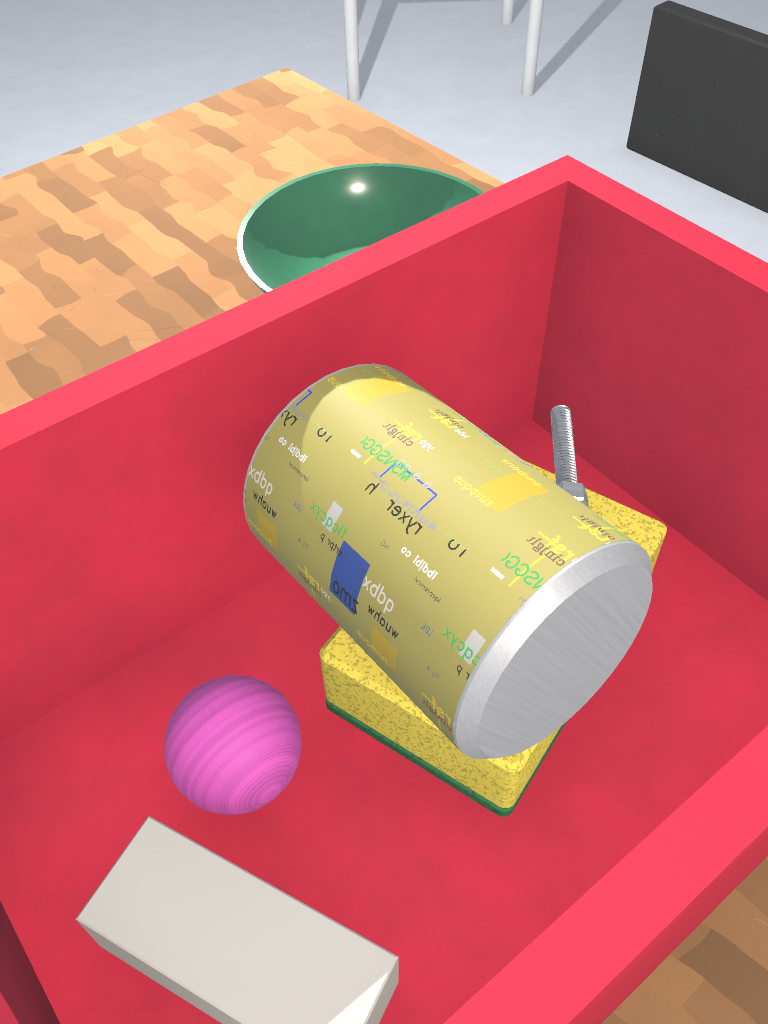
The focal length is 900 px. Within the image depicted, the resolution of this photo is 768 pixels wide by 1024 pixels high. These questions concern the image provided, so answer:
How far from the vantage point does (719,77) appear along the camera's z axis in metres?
1.593

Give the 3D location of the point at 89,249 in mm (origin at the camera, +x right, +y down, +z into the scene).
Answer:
(-166, -148, 509)

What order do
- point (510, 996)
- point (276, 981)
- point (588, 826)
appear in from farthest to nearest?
point (588, 826), point (276, 981), point (510, 996)

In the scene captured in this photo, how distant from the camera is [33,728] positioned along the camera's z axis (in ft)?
1.032

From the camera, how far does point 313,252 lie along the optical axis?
1.612 ft

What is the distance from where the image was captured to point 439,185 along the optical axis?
1.614 feet

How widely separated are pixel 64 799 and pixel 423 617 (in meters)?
0.150

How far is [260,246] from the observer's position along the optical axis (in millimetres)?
468

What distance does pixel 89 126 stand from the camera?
6.287 feet

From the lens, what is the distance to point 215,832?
290mm

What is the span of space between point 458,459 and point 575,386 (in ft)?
0.470

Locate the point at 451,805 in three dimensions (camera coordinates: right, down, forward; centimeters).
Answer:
(2.2, 9.6, 29.4)

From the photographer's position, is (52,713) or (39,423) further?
(52,713)

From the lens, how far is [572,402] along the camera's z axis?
0.381m

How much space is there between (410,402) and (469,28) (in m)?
2.262

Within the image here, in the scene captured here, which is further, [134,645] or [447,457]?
[134,645]

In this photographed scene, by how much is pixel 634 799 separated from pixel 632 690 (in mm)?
40
